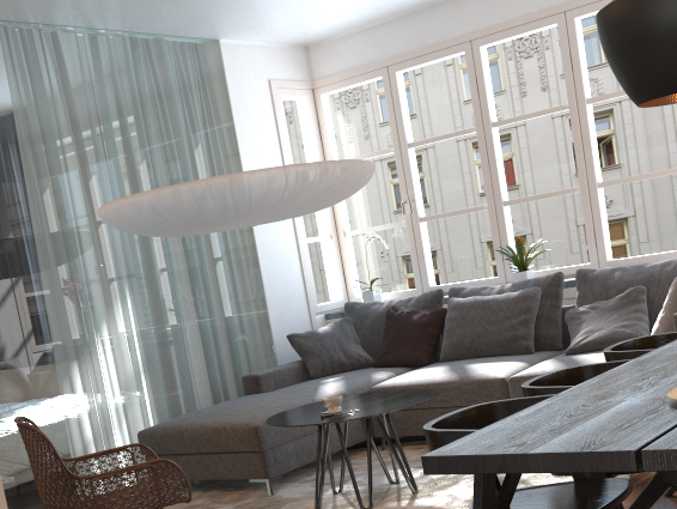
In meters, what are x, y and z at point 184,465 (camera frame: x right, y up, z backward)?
(-0.88, -1.19, -5.92)

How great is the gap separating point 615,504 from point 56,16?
15.1 feet

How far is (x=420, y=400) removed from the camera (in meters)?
4.91

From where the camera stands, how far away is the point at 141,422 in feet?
21.0

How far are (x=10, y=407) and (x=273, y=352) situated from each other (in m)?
2.21

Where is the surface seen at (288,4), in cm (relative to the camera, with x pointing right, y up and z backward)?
(-31, 153, -689)

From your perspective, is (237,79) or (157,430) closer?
(157,430)

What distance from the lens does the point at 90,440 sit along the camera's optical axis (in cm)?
609

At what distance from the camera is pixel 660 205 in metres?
60.8

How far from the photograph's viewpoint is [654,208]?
61.1m

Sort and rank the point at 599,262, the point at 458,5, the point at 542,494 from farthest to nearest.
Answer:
the point at 458,5
the point at 599,262
the point at 542,494

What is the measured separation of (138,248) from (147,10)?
1.39m

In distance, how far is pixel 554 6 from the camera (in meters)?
7.03

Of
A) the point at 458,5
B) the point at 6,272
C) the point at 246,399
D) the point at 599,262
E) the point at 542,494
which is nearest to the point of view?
the point at 542,494

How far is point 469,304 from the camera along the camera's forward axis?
22.0ft

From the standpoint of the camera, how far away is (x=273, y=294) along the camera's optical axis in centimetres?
755

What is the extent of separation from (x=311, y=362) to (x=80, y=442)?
1700 millimetres

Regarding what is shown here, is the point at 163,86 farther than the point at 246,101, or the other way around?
the point at 246,101

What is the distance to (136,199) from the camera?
16.7 ft

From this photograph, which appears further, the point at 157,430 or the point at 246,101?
the point at 246,101

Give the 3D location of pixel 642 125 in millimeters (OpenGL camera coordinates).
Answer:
(17164, 7156, -61435)

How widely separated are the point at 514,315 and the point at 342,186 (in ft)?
5.58

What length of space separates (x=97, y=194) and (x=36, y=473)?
2201 millimetres
